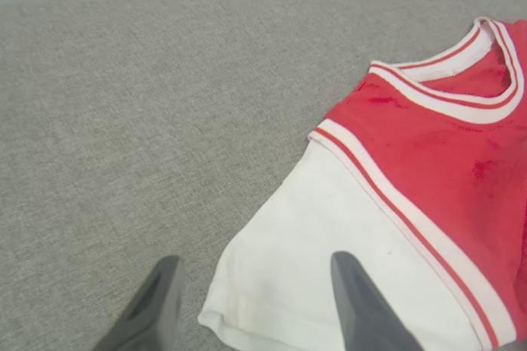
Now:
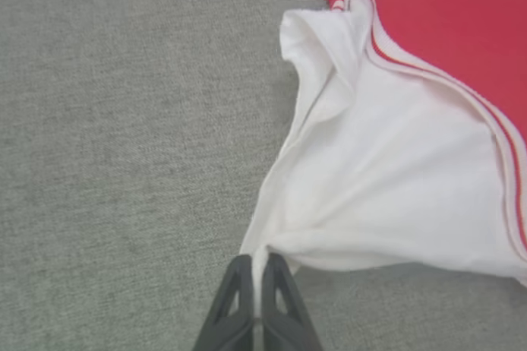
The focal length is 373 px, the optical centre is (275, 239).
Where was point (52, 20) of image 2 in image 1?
out of view
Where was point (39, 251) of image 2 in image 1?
out of view
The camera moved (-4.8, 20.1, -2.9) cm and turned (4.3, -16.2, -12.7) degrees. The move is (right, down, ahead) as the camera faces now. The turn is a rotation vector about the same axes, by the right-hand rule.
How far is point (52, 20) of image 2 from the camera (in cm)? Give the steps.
Match in image 1: out of view, so can't triangulate
Estimated depth ~ 17.5 cm
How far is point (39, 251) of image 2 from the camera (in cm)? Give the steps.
Match in image 1: out of view, so can't triangulate
Estimated depth ~ 13.2 cm
